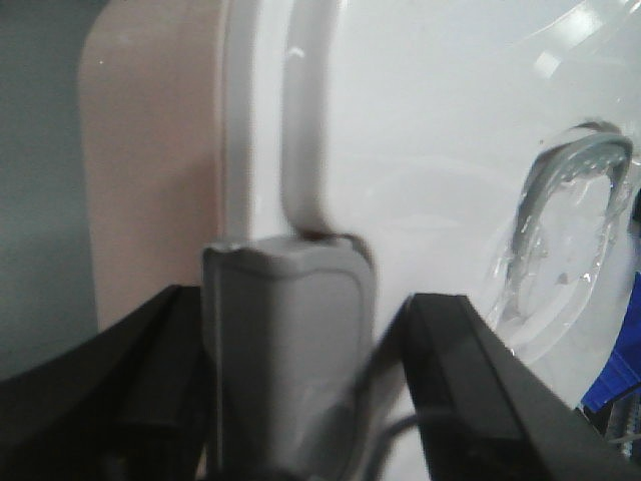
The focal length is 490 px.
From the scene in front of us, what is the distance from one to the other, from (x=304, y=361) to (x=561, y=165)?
0.12 m

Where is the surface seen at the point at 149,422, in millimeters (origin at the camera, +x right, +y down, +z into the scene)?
(-23, 29, 71)

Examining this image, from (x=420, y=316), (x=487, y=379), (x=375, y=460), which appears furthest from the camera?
(x=375, y=460)

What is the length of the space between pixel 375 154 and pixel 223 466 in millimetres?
67

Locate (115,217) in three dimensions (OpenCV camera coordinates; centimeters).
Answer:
(-4.8, 0.0, 12.4)

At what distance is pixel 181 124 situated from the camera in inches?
3.75

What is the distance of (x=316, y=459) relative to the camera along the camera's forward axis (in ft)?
0.32

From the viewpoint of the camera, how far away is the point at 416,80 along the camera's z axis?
0.335ft

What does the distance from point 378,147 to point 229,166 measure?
0.03m

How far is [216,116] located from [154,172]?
2.6 centimetres

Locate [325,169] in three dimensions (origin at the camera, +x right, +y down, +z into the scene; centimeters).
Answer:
(0.3, -0.9, 8.9)

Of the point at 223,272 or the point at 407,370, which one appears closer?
the point at 223,272

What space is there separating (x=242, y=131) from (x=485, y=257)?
0.317ft

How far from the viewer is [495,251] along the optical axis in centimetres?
15.5

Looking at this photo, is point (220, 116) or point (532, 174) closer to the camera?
point (220, 116)

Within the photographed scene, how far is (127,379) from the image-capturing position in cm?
7.8

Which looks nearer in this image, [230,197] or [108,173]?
[230,197]

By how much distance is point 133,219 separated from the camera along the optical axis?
11.7 centimetres

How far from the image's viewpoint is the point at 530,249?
0.555 ft

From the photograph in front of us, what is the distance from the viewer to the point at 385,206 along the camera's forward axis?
104mm

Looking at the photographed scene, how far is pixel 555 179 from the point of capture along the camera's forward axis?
0.16 m

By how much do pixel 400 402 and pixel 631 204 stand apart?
0.19 meters

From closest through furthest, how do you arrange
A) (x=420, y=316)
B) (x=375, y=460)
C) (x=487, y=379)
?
(x=487, y=379)
(x=420, y=316)
(x=375, y=460)
